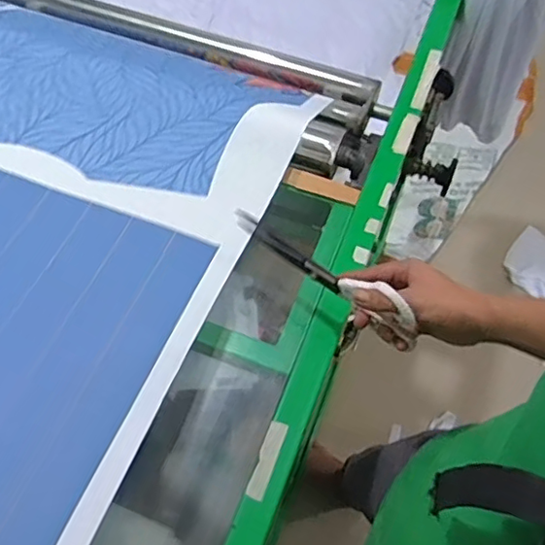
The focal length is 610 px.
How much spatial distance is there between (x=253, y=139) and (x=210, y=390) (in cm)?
42.7

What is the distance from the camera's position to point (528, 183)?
1.73m

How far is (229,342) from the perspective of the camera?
0.75m

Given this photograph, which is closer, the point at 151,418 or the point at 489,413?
the point at 151,418

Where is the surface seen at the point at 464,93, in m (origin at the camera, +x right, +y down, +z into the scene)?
(0.374, -0.347, 1.178)

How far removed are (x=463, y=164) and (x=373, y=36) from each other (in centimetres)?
55.5

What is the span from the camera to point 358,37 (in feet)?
6.63

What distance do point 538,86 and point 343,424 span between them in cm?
122.1

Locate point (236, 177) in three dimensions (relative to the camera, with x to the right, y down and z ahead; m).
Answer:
(-0.048, -0.128, 0.822)

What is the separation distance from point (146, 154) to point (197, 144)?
2.85 inches

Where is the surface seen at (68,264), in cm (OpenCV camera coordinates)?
(-30.7, -1.2, 91.9)

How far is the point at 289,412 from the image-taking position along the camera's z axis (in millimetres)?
701

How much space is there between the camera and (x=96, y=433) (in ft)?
2.75

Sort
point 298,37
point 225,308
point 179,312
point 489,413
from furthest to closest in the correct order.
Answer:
point 298,37, point 489,413, point 225,308, point 179,312

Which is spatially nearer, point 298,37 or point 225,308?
point 225,308

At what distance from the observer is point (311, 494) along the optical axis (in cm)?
136.6

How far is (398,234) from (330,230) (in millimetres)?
922

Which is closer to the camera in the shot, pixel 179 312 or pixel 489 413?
pixel 179 312

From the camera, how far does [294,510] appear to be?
1.35m

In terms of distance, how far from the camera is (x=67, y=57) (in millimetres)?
926

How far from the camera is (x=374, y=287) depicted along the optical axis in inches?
23.66

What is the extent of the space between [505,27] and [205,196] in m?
0.63

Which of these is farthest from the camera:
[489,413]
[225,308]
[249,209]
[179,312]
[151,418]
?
[489,413]
